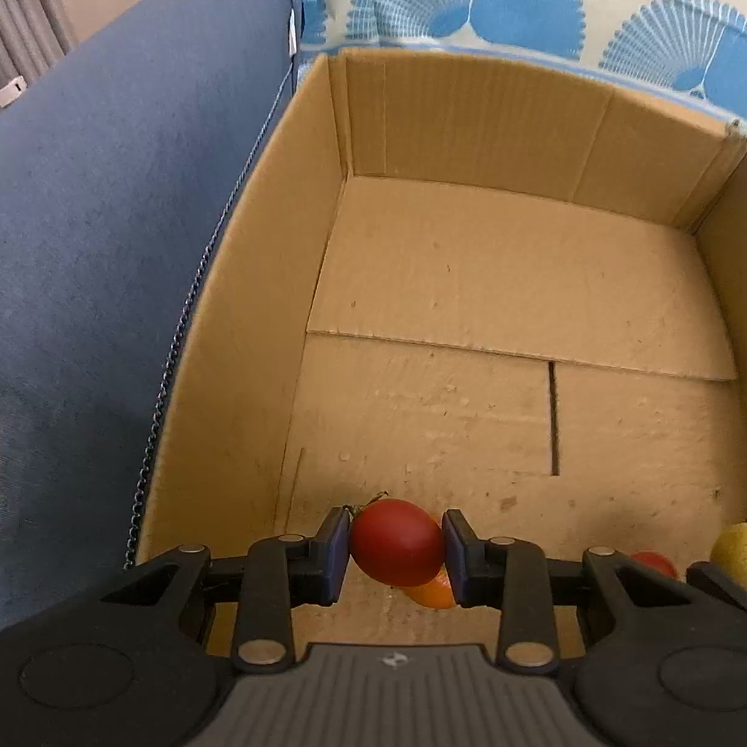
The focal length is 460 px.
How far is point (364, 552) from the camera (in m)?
0.13
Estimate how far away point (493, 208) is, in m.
0.28
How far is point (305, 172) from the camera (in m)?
0.20
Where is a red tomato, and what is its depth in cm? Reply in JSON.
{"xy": [397, 540], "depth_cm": 12.6}
